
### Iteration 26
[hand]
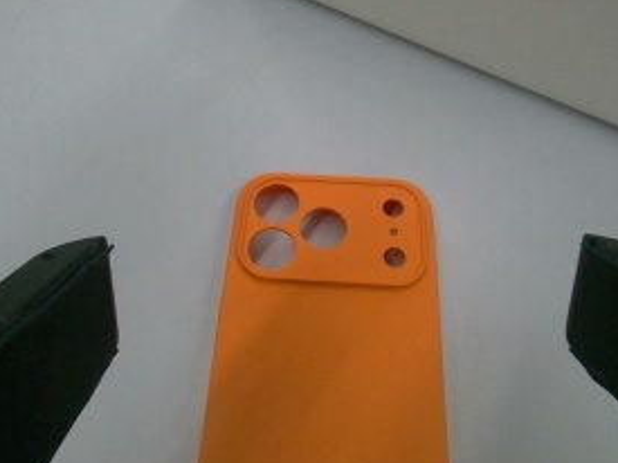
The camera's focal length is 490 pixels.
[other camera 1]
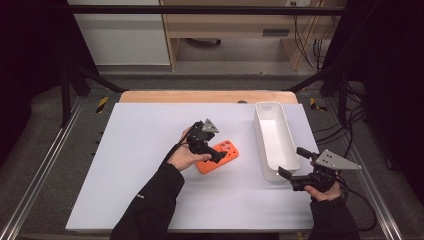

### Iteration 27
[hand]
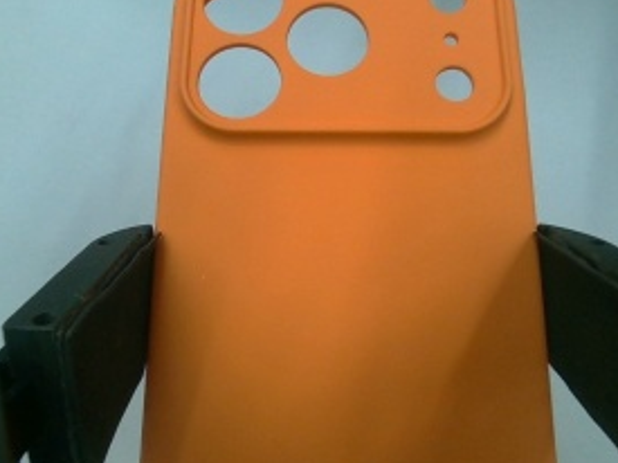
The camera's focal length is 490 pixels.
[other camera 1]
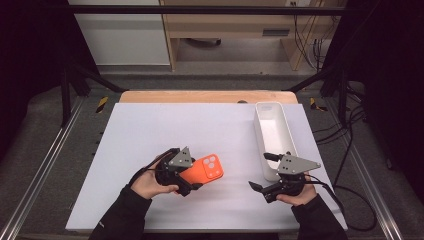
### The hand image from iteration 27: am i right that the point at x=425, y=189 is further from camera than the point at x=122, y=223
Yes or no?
no

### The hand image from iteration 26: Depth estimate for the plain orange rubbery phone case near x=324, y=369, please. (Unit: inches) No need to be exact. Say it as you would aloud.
six inches

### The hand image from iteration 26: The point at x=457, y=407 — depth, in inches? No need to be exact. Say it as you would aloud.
six inches

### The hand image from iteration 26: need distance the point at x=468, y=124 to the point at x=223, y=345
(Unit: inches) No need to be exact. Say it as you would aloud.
six inches

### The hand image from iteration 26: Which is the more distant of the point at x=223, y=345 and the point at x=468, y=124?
the point at x=468, y=124

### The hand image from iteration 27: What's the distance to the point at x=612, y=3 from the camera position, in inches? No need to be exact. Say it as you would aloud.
nine inches

